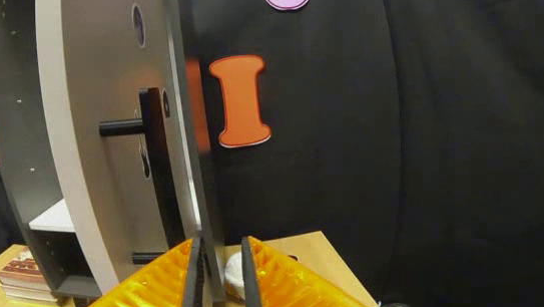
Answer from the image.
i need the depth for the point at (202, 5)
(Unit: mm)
380 mm.

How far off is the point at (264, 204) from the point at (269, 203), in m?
0.008 m.

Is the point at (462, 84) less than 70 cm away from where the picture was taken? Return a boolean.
True

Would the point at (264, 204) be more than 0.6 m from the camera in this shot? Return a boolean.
False

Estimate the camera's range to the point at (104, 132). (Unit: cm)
8.9 cm.

